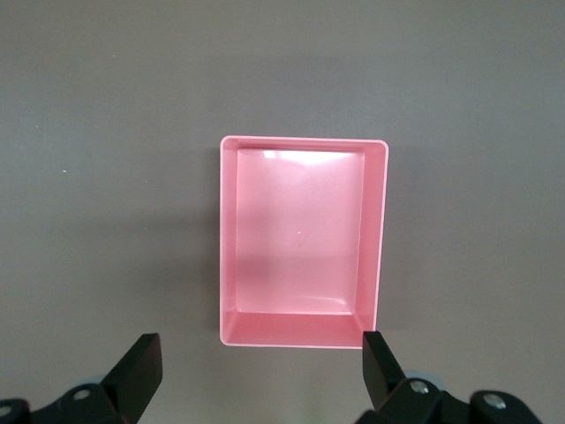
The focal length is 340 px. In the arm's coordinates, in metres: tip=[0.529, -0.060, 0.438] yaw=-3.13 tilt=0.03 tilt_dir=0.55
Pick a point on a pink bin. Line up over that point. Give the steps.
Pink bin: at (303, 200)
Where the gripper would land: (281, 214)
Gap right in the picture: about 0.038 m
Gap up in the picture: about 0.024 m
Picture right, in the arm's axes = (cos(yaw), sin(yaw)) = (cos(-3.13), sin(-3.13)) = (-1.000, -0.012)
Picture up, in the arm's axes = (-sin(yaw), cos(yaw)) = (0.012, -1.000)
Move = gap right * picture right + gap up * picture up = 0.038 * (-1.000, -0.012) + 0.024 * (0.012, -1.000) = (-0.038, -0.024) m
Target = tip + move = (0.529, -0.060) + (-0.038, -0.024) = (0.491, -0.084) m
Length of the move = sqrt((-0.038)^2 + (-0.024)^2) = 0.045 m
Lined up before moving (within 0.02 m)? 0.045 >= 0.02, so no
